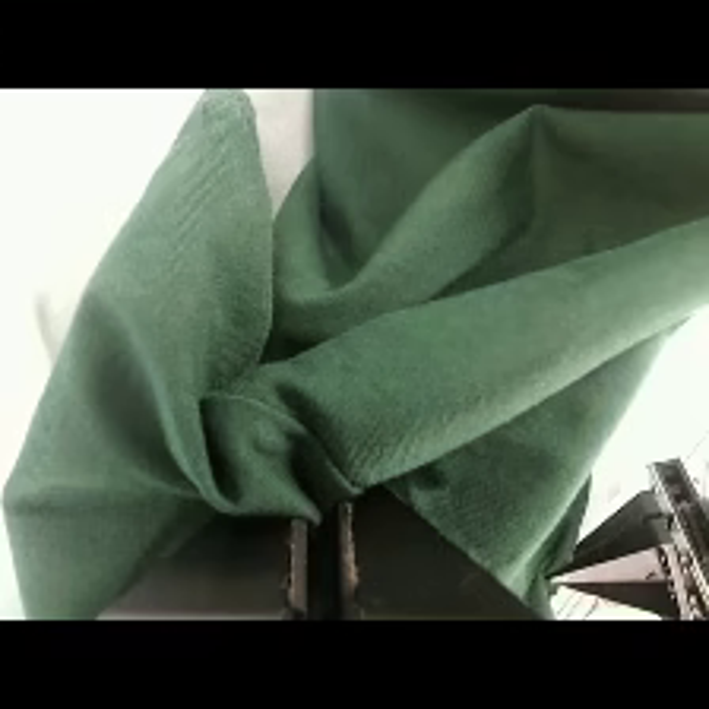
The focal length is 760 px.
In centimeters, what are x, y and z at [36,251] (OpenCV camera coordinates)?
(-7.0, -2.8, 18.2)

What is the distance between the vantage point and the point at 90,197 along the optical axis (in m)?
0.187

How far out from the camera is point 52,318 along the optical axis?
0.190m

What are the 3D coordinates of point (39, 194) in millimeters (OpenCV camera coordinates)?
(-68, -40, 178)

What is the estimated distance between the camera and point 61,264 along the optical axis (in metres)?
0.187

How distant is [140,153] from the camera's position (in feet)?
0.635

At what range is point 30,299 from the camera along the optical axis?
0.184 metres

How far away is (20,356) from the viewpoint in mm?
187

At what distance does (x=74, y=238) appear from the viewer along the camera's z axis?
18.7 cm

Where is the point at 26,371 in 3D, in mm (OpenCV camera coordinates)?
(-76, 1, 190)

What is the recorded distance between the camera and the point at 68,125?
0.179 meters

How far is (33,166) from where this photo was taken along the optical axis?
0.575 ft
